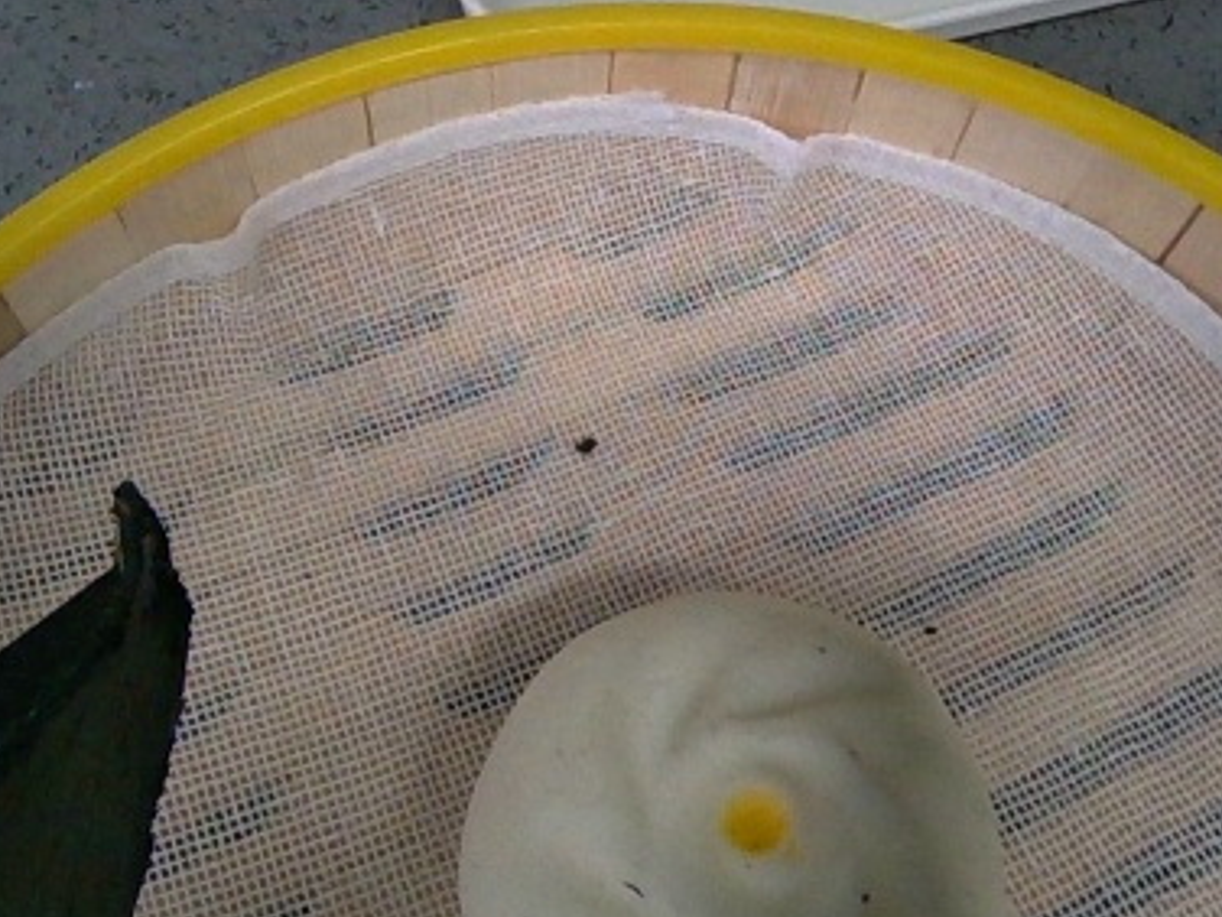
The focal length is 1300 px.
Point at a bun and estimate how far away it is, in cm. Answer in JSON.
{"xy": [736, 882], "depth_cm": 12.0}
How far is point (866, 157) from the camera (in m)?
0.19
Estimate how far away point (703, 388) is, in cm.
18.5
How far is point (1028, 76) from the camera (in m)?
0.17
